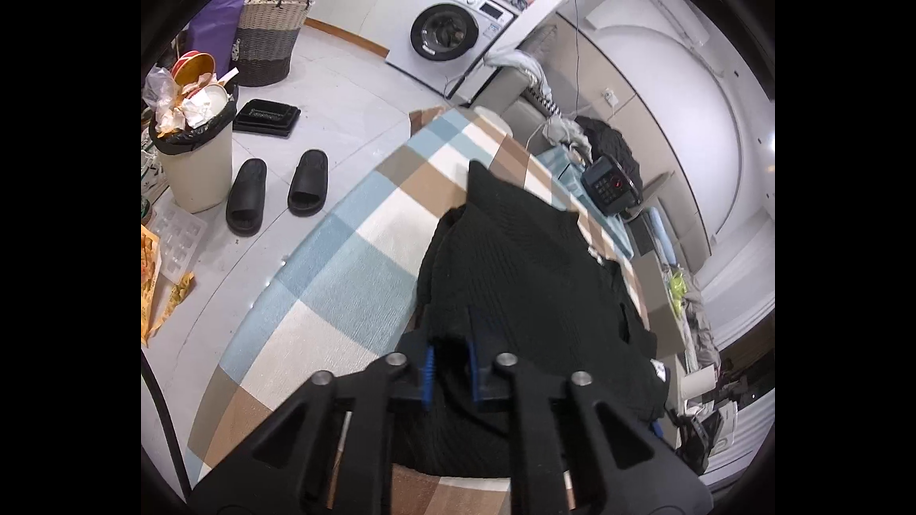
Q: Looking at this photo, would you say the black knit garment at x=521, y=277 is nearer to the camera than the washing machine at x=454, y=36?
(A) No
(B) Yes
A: B
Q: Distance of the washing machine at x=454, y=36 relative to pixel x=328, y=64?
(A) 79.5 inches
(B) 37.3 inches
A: B
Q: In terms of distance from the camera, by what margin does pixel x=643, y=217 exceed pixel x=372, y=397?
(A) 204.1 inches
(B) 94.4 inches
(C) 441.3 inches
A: B
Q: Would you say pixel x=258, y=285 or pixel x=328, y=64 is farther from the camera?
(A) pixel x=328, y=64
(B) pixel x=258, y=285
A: A
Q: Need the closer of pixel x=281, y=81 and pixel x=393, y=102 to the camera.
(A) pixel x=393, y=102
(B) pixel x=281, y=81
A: B
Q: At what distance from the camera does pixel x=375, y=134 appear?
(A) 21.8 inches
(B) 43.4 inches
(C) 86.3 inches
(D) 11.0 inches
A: B
